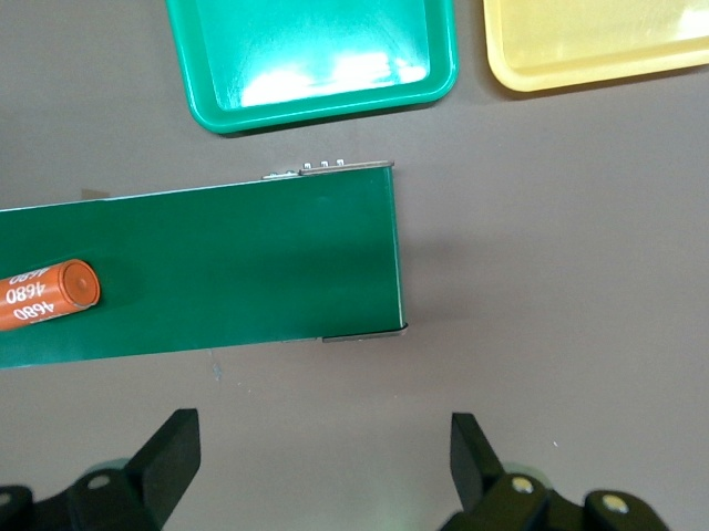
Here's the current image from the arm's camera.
To hold on to the orange cylinder located at <64, 288> with a single half-width crop, which side should I cut away, right or left? right
Hooking the orange cylinder located at <64, 288> and towing it leftward across the picture would take it which way, away from the centre or toward the centre? away from the centre
